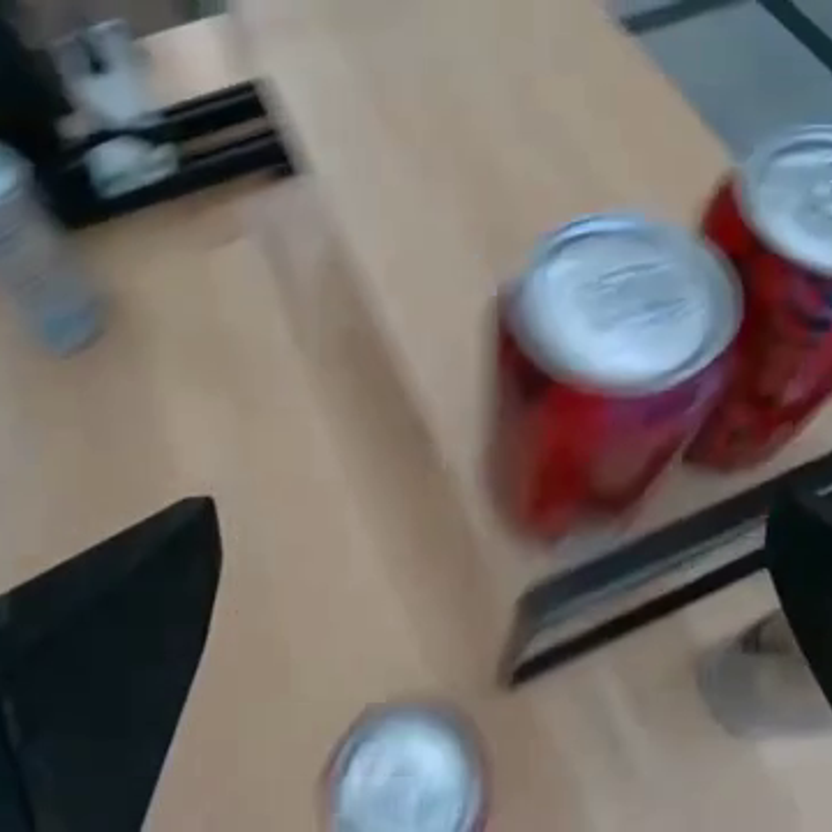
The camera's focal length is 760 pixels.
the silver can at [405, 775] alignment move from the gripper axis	Left: 0.018 meters and down: 0.161 meters.
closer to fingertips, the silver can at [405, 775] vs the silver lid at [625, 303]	The silver lid.
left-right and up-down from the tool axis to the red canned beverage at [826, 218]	Right: 0.094 meters and up: 0.036 meters.
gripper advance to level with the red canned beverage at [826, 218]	0.106 meters.
